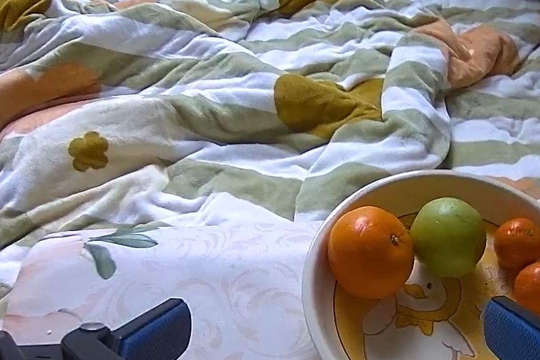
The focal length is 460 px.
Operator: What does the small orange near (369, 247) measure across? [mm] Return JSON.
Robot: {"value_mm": 52}
